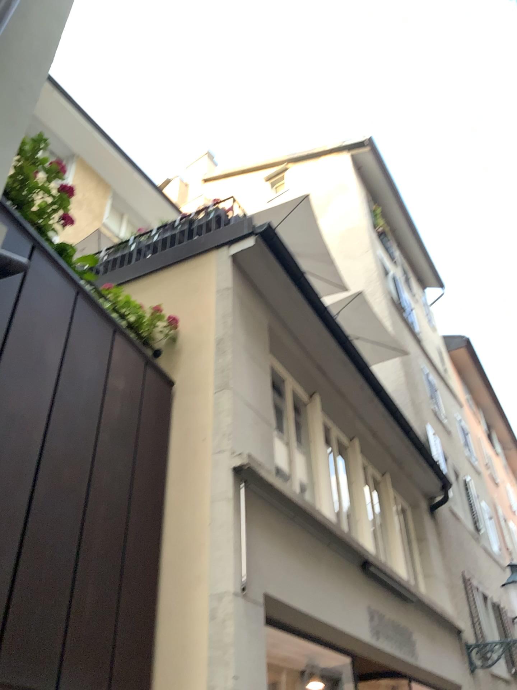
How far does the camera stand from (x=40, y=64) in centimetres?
349

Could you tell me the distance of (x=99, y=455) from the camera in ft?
11.5

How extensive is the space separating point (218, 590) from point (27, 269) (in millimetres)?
2236

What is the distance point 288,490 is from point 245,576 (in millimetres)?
962

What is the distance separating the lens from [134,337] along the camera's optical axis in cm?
468

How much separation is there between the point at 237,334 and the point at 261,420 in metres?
0.75

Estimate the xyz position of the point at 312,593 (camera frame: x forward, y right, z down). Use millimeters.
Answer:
(4566, 417, 1971)

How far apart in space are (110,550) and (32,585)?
2.32ft

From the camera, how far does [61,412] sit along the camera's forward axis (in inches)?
129

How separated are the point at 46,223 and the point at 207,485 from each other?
2.04 m

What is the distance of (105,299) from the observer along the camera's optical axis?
15.1 ft

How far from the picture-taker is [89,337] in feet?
12.2

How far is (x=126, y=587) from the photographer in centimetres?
346

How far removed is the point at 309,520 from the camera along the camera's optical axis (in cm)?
488

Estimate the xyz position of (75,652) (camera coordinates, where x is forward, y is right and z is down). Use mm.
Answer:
(2865, -913, 1531)

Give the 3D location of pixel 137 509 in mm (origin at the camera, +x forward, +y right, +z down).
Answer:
(3770, -798, 1083)

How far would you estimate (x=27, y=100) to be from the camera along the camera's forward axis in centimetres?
343

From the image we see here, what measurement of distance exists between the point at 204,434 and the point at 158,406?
0.44m
